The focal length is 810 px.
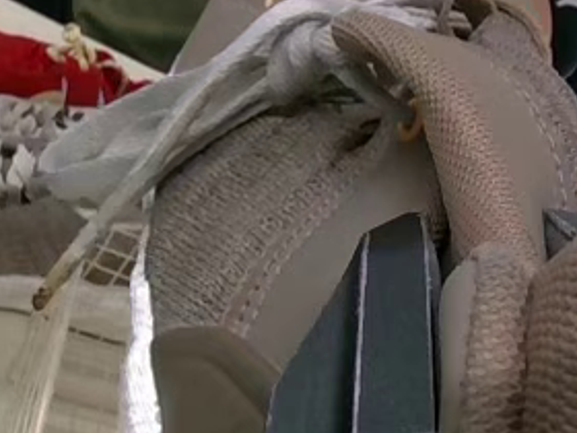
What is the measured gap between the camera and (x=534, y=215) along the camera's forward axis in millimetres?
85

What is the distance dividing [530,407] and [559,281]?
0.011 m

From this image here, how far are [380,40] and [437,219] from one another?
0.088ft

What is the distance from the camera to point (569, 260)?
2.54 inches

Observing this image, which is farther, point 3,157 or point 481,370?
point 3,157

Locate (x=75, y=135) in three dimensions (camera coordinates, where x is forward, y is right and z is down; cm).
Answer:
(16.6, -4.1, -1.6)

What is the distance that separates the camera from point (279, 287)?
118mm

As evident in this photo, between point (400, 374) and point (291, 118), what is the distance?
83mm

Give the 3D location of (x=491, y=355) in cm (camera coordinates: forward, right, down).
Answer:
(6.3, 1.6, 1.1)

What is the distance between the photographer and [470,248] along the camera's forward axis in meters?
0.079

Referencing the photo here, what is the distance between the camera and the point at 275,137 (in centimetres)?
14.1

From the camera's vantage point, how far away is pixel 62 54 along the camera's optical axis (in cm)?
56.0

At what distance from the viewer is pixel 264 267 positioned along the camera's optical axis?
12.2cm

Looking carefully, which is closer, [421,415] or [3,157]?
[421,415]

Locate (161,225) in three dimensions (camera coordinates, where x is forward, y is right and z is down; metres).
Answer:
(0.145, -0.021, 0.002)

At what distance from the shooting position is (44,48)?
56.0 centimetres

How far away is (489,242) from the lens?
77 millimetres

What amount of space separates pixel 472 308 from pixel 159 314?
0.071 meters

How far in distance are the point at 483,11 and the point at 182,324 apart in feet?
0.282
